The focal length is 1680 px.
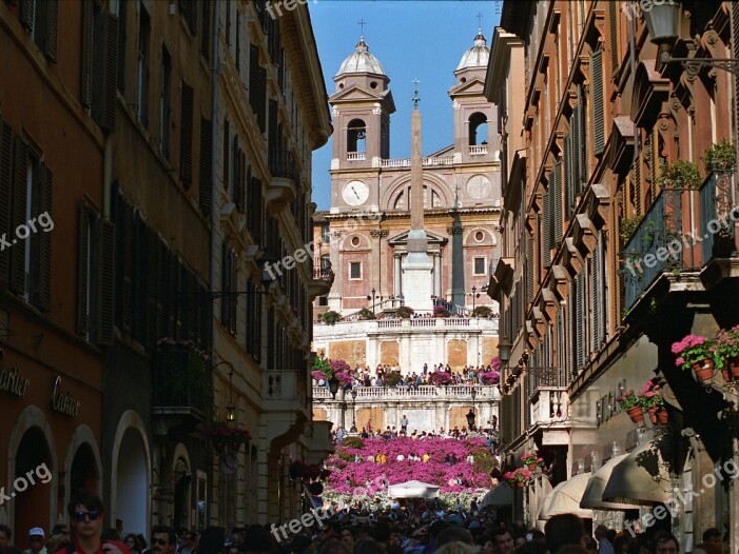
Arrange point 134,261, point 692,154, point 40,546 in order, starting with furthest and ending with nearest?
1. point 134,261
2. point 692,154
3. point 40,546

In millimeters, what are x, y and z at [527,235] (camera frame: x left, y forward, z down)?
(-4239, 45202, -1117)

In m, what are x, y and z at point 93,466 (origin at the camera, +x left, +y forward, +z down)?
(3.51, 21.34, 2.40)

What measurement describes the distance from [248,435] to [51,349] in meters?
11.5

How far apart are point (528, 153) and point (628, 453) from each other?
23.1 m

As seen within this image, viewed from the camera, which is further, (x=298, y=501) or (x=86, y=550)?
(x=298, y=501)

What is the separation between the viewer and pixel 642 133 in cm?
2282

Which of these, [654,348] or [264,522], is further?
[264,522]

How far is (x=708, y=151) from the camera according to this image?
16065 millimetres

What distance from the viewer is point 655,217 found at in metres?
18.0

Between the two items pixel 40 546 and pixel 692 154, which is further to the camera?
pixel 692 154

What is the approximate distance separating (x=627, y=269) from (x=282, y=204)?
2213 centimetres

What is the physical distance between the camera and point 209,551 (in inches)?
492

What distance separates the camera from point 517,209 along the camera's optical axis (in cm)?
5239

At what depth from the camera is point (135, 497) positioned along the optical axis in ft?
79.9

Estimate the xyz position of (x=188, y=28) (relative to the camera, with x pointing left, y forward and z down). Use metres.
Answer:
(3.06, 28.36, -4.19)

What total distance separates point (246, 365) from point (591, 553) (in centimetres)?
2612

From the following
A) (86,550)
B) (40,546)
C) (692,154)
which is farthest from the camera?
(692,154)

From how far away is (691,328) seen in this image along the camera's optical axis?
17.4 meters

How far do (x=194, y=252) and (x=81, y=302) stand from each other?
26.7 ft

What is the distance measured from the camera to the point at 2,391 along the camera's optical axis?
16744 millimetres

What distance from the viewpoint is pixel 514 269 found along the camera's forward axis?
2087 inches

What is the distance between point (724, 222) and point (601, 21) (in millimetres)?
12851
